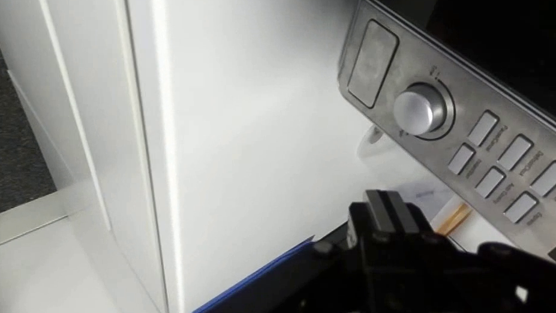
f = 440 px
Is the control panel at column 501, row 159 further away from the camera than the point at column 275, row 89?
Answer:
No
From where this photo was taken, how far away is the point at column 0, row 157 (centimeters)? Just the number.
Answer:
139.4
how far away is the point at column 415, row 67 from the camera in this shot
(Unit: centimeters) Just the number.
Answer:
27.0
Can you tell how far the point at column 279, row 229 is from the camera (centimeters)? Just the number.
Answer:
51.4
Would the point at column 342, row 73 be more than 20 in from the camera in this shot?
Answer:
No
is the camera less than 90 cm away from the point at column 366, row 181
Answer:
Yes
